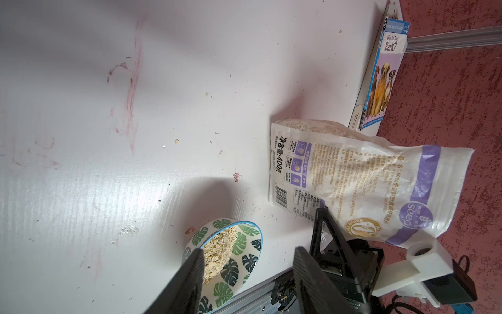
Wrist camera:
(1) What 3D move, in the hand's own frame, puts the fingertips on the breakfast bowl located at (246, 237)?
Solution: 0.4cm to the left / 13.2cm down / 12.1cm forward
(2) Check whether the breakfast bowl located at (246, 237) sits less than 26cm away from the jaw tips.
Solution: yes
